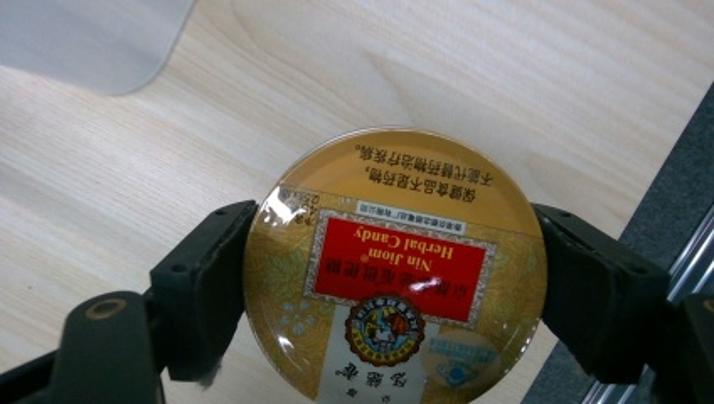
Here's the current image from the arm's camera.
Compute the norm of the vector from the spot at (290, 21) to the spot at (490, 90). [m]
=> 0.097
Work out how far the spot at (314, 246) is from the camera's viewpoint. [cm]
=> 7.1
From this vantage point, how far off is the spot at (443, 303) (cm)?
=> 7.3
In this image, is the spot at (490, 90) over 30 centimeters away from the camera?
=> No
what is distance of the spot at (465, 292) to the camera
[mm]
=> 73
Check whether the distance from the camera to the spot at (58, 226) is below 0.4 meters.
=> Yes
